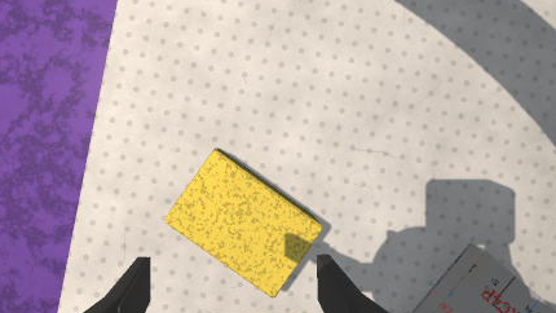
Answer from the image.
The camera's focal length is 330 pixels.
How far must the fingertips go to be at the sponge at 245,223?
roughly 14.4 cm
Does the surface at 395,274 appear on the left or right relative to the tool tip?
right
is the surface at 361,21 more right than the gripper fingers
yes
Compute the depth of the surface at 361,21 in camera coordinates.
roughly 30.3 cm
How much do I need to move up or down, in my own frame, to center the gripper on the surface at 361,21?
up 15.0 cm
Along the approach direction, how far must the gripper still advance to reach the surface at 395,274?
roughly 17.1 cm
